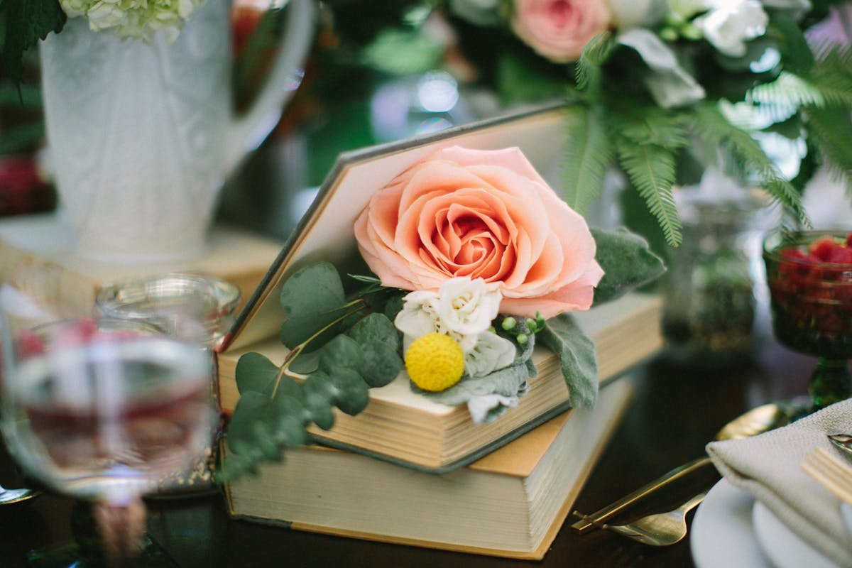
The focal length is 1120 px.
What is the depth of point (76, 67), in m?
0.52
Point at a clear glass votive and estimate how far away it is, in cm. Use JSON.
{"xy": [184, 321], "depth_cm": 45.2}
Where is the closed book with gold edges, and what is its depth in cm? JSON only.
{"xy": [440, 503], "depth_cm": 43.2}
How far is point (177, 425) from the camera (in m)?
0.38
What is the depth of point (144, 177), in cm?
54.7
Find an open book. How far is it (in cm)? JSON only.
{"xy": [397, 402], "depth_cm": 41.4}
